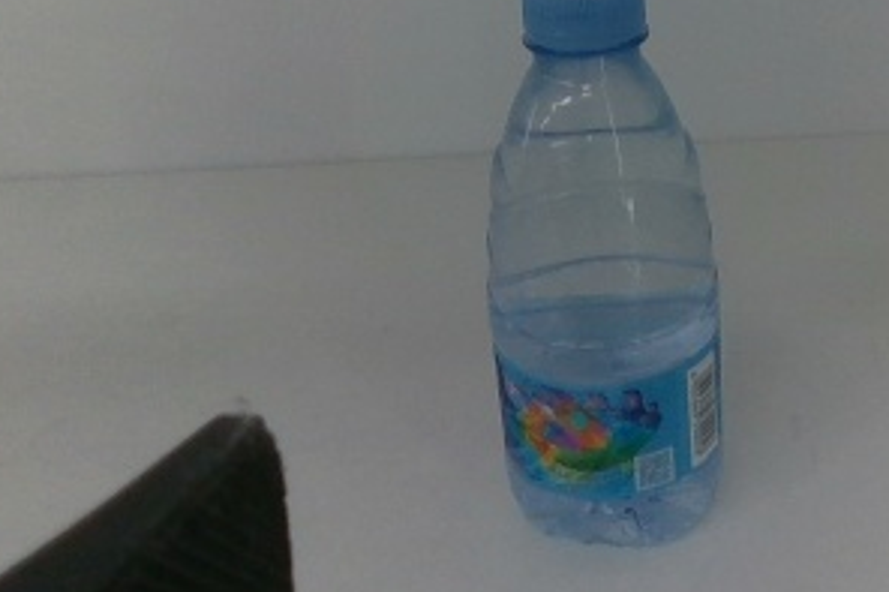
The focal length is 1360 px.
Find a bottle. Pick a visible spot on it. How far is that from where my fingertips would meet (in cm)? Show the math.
Where the fingertips would meet: at (704, 517), depth ≈ 11.9 cm
Bottle: at (605, 289), depth ≈ 36.2 cm
Ahead = object depth − fingertip depth = 36.2 − 11.9 = 24.3 cm
Right of the fingertips ≈ -1.3 cm
Down from the fingertips ≈ 0.4 cm
Total distance = √(ahead² + right² + down²) = √(24.3² + (-1.3)² + 0.4²) = 24.3 cm
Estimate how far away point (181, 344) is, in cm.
51.1
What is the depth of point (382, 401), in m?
0.475
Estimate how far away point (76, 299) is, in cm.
54.4
